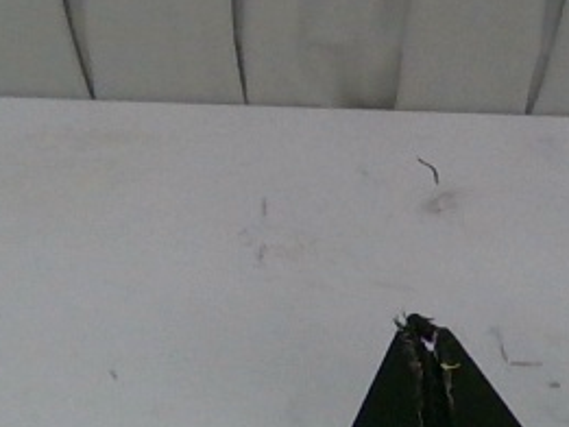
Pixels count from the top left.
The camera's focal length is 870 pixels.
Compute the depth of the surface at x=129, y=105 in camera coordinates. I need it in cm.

approximately 70.3cm

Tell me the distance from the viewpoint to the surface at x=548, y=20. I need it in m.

approximately 0.635m

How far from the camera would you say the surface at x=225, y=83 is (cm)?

approximately 68.7cm

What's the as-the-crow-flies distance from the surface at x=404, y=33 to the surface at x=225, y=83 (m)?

approximately 0.147m

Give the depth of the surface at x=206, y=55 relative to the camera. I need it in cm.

approximately 66.8cm

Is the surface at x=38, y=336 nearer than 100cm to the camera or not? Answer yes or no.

yes

